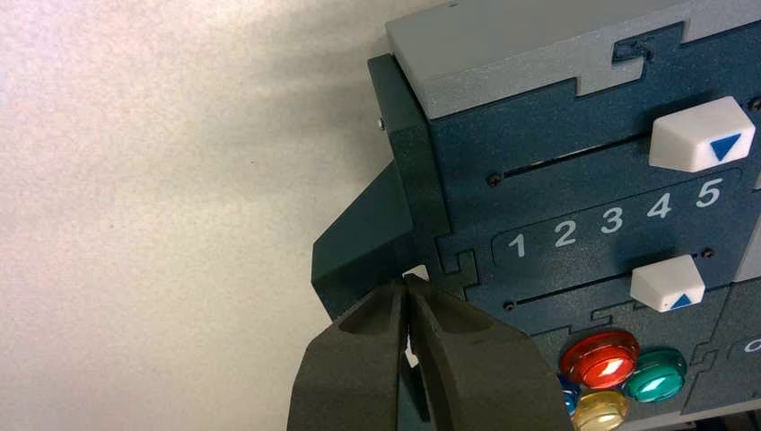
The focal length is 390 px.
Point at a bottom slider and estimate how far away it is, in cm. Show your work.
Location: (669, 282)
Endpoints: (660, 262), (672, 309)
Size in pixels = √((672 - 660)² + (309 - 262)²) = 49 px
Real size ≈ 1.5 cm
Depth = focal length · real size / size in pixels = 390 · 1.5 / 49 = 11.9 cm
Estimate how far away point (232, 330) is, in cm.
25.3
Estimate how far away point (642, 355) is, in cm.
16.6
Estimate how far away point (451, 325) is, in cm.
9.3
